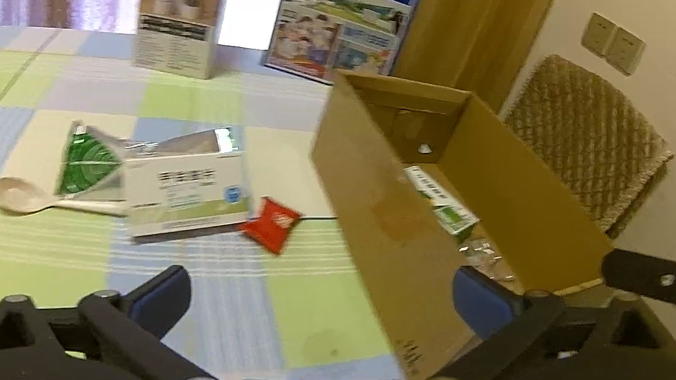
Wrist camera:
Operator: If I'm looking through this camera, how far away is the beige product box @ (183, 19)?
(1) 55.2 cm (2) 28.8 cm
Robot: 1
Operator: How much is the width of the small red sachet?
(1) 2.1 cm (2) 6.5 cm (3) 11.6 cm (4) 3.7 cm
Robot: 4
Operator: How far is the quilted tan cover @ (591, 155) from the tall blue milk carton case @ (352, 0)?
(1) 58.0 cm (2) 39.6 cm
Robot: 1
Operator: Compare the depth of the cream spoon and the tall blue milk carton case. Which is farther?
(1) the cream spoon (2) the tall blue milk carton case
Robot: 2
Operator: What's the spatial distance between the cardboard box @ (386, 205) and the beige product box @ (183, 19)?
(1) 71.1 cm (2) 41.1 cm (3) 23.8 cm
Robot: 2
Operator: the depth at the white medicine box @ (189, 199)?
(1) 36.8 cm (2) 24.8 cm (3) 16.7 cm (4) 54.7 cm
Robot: 1
